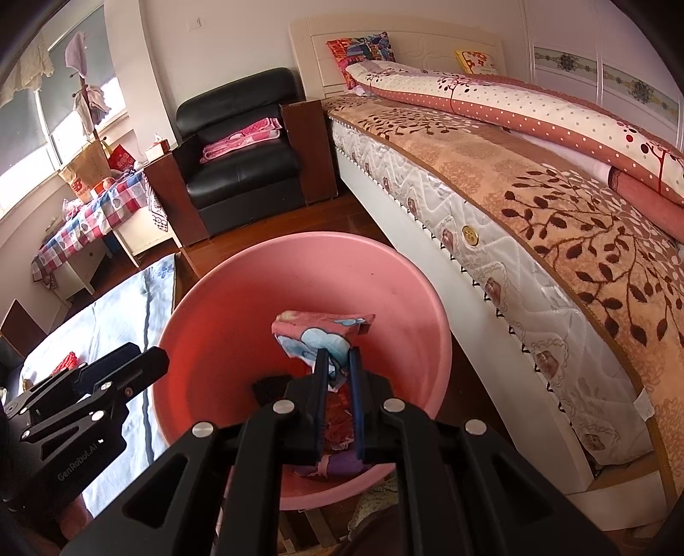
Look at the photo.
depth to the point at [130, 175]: 0.998 m.
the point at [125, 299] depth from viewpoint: 0.278 m.
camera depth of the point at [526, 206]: 0.283 m.
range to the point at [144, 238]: 1.208 m.
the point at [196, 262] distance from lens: 1.194 m.
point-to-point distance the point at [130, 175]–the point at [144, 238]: 0.390 m.
